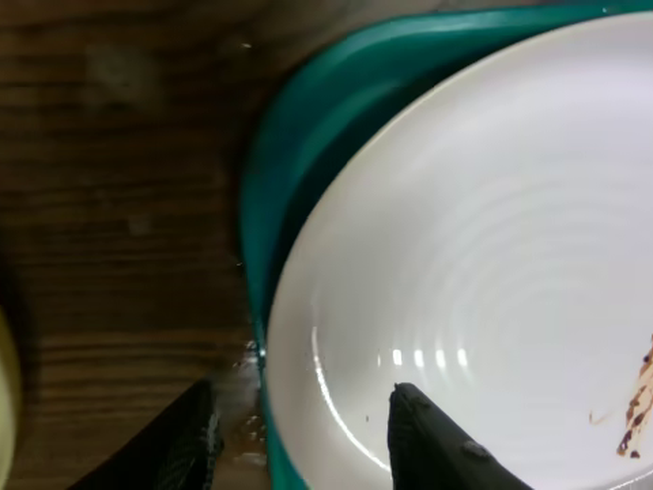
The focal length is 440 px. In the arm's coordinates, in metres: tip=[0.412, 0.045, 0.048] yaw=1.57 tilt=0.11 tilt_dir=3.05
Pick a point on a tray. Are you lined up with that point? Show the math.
Tray: at (362, 80)
Where the gripper would land: (301, 298)
Error right in the picture ≈ 0.017 m
Error up in the picture ≈ 0.066 m
Picture right, in the arm's axes = (cos(yaw), sin(yaw)) = (cos(1.57), sin(1.57)) = (0.001, 1.000)
Picture up, in the arm's axes = (-sin(yaw), cos(yaw)) = (-1.000, 0.001)
Move = error right × picture right + error up × picture up = 0.017 × (0.001, 1.000) + 0.066 × (-1.000, 0.001) = (-0.066, 0.017) m
New position = tip + move = (0.412, 0.045) + (-0.066, 0.017) = (0.346, 0.062) m
Distance to move = √((-0.066)² + 0.017²) = 0.068 m
Lined up (within 0.02 m)? 0.068 ≥ 0.02, so no
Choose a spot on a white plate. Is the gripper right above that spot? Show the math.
White plate: at (495, 266)
Where the gripper would land: (301, 298)
Error right in the picture ≈ 0.063 m
Error up in the picture ≈ 0.011 m
Picture right, in the arm's axes = (cos(yaw), sin(yaw)) = (cos(1.57), sin(1.57)) = (0.001, 1.000)
Picture up, in the arm's axes = (-sin(yaw), cos(yaw)) = (-1.000, 0.001)
Move = error right × picture right + error up × picture up = 0.063 × (0.001, 1.000) + 0.011 × (-1.000, 0.001) = (-0.011, 0.063) m
New position = tip + move = (0.412, 0.045) + (-0.011, 0.063) = (0.401, 0.108) m
Distance to move = √((-0.011)² + 0.063²) = 0.064 m
Lined up (within 0.02 m)? 0.064 ≥ 0.02, so no
